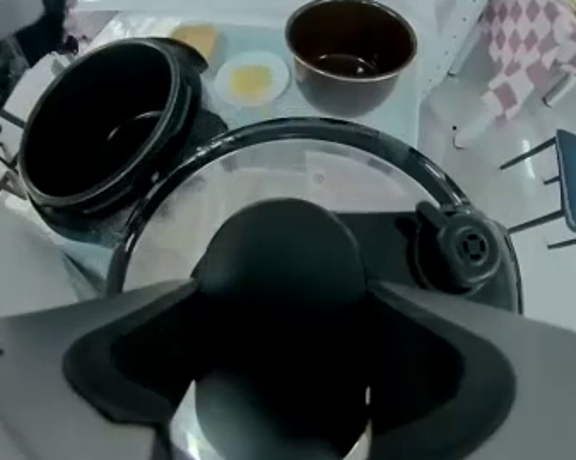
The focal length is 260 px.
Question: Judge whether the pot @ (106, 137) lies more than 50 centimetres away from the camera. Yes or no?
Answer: no

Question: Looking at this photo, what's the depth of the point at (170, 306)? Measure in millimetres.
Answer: roughly 90 millimetres

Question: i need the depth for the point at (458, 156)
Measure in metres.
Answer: roughly 1.091 metres

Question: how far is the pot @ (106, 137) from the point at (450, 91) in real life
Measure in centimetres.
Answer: roughly 156.1 centimetres

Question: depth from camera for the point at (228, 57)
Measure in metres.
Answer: roughly 0.473 metres

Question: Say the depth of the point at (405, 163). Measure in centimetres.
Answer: roughly 14.2 centimetres

